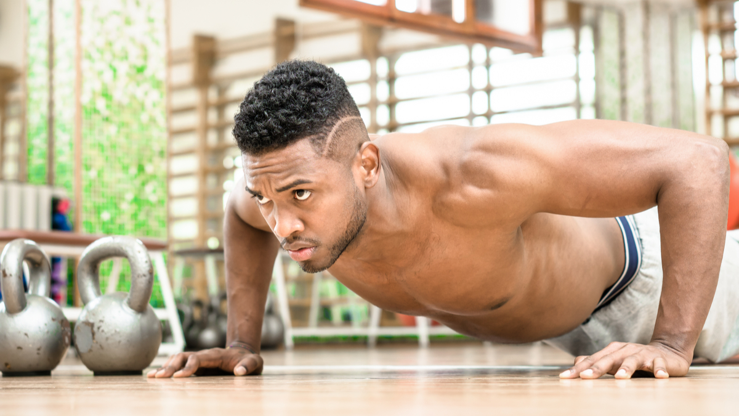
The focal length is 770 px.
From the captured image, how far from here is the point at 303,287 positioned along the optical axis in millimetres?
5977

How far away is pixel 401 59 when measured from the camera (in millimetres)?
5887

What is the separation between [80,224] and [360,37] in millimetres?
2761

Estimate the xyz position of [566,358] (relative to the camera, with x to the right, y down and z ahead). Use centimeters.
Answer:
(60, 46, 235)

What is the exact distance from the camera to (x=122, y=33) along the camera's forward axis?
425 centimetres

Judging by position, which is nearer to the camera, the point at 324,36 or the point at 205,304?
the point at 205,304

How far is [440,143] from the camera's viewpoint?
48.9 inches

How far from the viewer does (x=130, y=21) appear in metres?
4.29

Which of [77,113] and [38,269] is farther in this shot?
[77,113]

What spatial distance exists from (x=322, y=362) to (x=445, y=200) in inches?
50.6

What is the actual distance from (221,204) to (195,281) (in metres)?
0.65

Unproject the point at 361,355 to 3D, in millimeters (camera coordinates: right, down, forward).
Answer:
(-31, 597, 3127)

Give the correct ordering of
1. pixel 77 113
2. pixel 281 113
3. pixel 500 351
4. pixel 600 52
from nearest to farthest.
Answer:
pixel 281 113
pixel 500 351
pixel 77 113
pixel 600 52

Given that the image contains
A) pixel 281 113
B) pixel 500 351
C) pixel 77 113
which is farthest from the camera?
pixel 77 113

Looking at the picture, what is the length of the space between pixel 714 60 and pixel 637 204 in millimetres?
5198

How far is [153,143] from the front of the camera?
4.35 m

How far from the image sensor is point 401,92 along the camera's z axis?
592cm

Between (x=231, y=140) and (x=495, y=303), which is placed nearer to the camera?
(x=495, y=303)

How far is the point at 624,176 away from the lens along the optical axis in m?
1.13

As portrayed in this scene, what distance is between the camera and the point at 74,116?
4.07 m

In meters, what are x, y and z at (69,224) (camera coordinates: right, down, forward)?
(-1.55, 0.08, 3.99)

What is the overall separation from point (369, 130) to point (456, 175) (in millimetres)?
4537

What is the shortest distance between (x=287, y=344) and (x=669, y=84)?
3.50m
